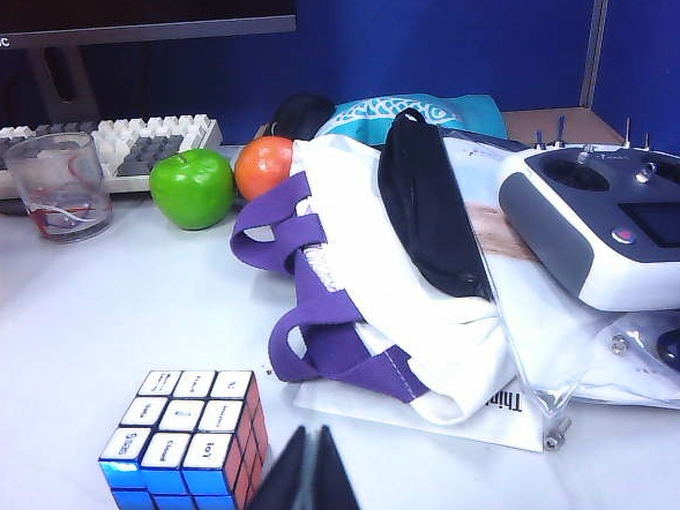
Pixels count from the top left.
1. my fingertips and the purple-handled cloth bag at (378, 291), less than 20 cm apart? (yes/no)
no
